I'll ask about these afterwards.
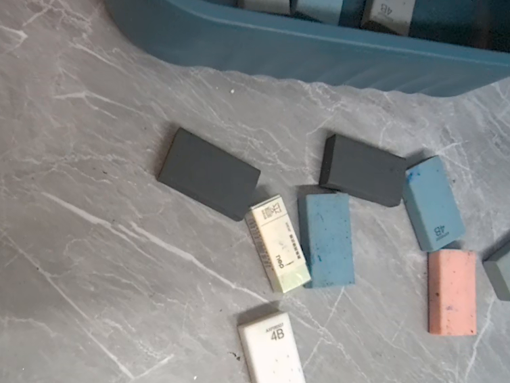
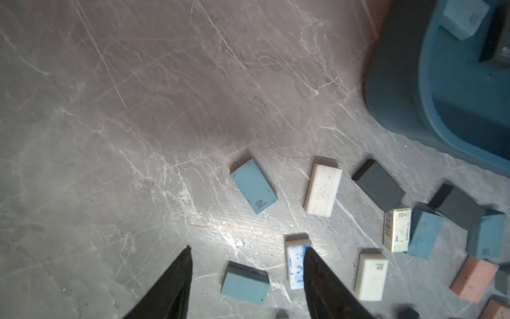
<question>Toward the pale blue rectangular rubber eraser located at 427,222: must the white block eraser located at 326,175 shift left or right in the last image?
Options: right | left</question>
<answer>right</answer>
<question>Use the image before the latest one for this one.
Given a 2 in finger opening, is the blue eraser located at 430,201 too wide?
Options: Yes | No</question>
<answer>No</answer>
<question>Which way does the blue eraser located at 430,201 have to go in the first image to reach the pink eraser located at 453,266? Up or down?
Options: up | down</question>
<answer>down</answer>
